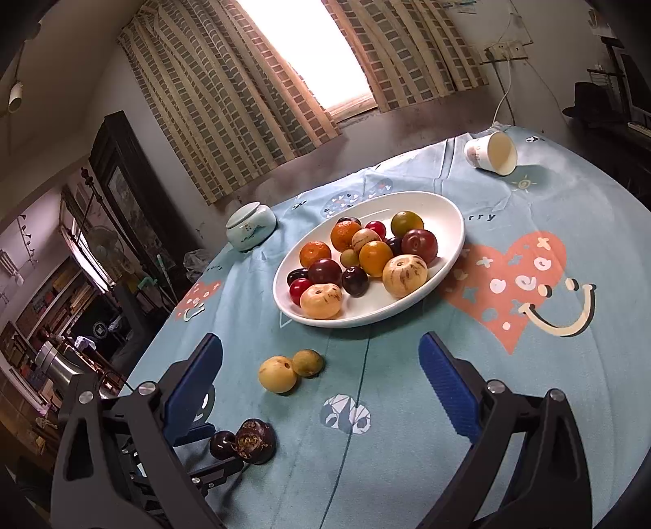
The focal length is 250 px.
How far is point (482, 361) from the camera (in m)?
0.150
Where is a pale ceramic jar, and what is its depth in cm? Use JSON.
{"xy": [254, 221], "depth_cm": 58.8}
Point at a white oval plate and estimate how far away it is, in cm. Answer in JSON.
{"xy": [442, 217], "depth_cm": 29.0}
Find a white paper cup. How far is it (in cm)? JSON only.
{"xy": [493, 153], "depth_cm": 29.5}
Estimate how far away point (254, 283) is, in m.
0.447
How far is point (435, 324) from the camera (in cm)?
20.2
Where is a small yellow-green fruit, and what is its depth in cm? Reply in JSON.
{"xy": [276, 375], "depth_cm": 21.2}
